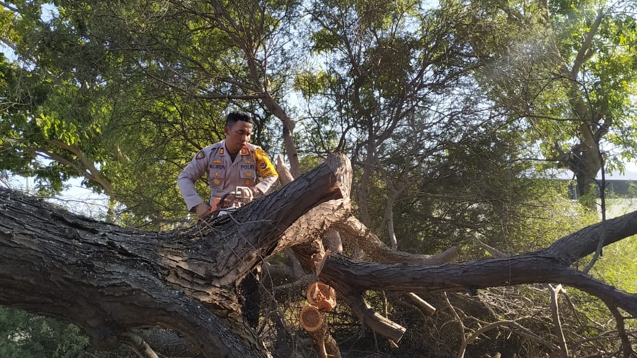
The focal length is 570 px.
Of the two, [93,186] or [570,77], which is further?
[93,186]

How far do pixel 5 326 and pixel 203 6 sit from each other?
4035mm

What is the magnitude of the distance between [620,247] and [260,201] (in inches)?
212

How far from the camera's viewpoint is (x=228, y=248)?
348 centimetres

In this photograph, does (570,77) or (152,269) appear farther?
(570,77)

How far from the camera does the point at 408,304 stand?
660cm

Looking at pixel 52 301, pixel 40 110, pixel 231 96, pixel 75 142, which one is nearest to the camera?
pixel 52 301

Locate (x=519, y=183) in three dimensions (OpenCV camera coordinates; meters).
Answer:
(2.59, 0.06, 7.34)

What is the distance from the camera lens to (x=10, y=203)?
2741 mm

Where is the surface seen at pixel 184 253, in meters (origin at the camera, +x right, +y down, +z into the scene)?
(-0.77, 0.43, 3.32)

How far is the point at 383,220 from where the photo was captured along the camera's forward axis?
708 centimetres

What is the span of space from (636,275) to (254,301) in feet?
15.9

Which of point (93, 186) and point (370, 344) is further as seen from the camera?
point (93, 186)

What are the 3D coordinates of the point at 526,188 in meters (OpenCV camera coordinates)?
(2.68, 0.13, 7.33)

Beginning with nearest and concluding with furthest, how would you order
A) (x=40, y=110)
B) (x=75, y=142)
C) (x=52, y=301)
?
(x=52, y=301)
(x=40, y=110)
(x=75, y=142)

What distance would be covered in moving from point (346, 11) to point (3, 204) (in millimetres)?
5204

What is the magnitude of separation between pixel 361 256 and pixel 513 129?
9.81 ft

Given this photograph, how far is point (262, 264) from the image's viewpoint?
428cm

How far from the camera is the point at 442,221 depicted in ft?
24.2

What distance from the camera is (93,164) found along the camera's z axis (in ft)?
42.3

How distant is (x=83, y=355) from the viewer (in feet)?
18.0

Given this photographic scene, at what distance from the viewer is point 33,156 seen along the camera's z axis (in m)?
9.03

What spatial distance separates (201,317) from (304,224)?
133cm
